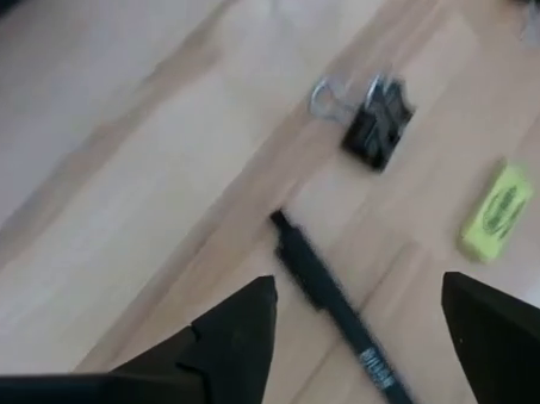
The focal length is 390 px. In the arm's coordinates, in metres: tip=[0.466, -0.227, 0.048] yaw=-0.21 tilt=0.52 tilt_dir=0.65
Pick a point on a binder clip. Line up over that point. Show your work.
Binder clip: pixel (376, 117)
Spot straight below the gripper: (304, 270)
Gap right in the picture ≈ 0.033 m
Gap up in the picture ≈ 0.065 m
Picture right, in the arm's axes = (cos(yaw), sin(yaw)) = (cos(-0.21), sin(-0.21)) = (0.978, -0.208)
Picture up, in the arm's axes = (-sin(yaw), cos(yaw)) = (0.208, 0.978)
Move = gap right × picture right + gap up × picture up = 0.033 × (0.978, -0.208) + 0.065 × (0.208, 0.978) = (0.046, 0.057) m
Goal = tip + move = (0.466, -0.227) + (0.046, 0.057) = (0.512, -0.170) m
Distance to move = √(0.046² + 0.057²) = 0.073 m
Already lined up (within 0.02 m)? 0.073 ≥ 0.02, so no
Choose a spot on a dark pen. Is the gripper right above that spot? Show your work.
Dark pen: pixel (336, 316)
Spot straight below the gripper: (304, 270)
Gap right in the picture ≈ 0.013 m
Gap up in the picture ≈ -0.019 m
Picture right, in the arm's axes = (cos(yaw), sin(yaw)) = (cos(-0.21), sin(-0.21)) = (0.978, -0.208)
Picture up, in the arm's axes = (-sin(yaw), cos(yaw)) = (0.208, 0.978)
Move = gap right × picture right + gap up × picture up = 0.013 × (0.978, -0.208) + (-0.019) × (0.208, 0.978) = (0.009, -0.021) m
Goal = tip + move = (0.466, -0.227) + (0.009, -0.021) = (0.475, -0.248) m
Distance to move = √(0.009² + (-0.021)²) = 0.023 m
Lined up (within 0.02 m)? 0.023 ≥ 0.02, so no
